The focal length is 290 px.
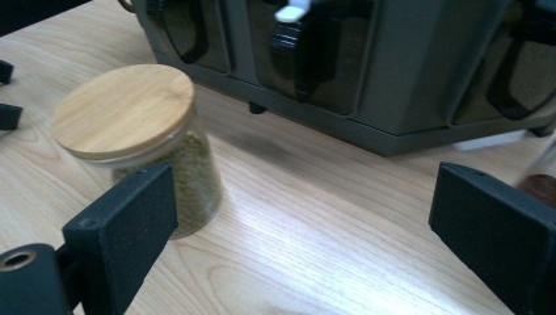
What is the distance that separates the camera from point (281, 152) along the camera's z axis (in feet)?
0.672

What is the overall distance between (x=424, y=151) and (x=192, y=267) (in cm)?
16.7

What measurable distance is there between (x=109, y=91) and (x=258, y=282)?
0.116m

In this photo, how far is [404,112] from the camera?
5.86 inches

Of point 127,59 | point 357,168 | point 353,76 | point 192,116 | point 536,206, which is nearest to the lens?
point 536,206

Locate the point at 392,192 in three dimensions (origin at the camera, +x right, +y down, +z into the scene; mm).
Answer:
(72, 22, 178)

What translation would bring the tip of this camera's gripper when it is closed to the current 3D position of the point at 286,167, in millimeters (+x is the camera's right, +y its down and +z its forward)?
(-3, 0, 84)

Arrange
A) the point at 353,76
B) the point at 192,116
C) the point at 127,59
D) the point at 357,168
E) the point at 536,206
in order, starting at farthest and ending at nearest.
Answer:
the point at 127,59
the point at 357,168
the point at 353,76
the point at 192,116
the point at 536,206

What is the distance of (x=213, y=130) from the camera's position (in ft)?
0.738

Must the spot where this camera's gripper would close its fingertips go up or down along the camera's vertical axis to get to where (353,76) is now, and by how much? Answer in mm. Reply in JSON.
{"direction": "up", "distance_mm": 50}

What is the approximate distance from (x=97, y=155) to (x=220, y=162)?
0.332ft

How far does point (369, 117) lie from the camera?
166 mm

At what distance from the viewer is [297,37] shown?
0.134 metres

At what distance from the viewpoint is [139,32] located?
13.40 inches

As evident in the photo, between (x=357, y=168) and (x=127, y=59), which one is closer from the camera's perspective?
(x=357, y=168)

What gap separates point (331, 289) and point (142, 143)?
11.1cm

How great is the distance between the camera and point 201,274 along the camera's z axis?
15.0 cm

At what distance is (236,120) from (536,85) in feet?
0.609

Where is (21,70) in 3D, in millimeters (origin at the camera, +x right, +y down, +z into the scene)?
(-266, -91, 295)

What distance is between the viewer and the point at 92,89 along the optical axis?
0.423 feet

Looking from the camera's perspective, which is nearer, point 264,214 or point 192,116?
point 192,116

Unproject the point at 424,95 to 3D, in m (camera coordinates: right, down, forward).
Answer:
(0.074, -0.032, 0.144)

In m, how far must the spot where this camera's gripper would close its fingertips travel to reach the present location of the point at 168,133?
0.053

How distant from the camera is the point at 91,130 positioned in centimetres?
11.2

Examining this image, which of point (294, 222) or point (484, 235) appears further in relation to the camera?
point (294, 222)

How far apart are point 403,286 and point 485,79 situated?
0.113 metres

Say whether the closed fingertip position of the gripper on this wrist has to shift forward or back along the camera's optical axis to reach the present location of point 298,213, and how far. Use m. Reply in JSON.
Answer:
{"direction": "forward", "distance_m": 0.060}
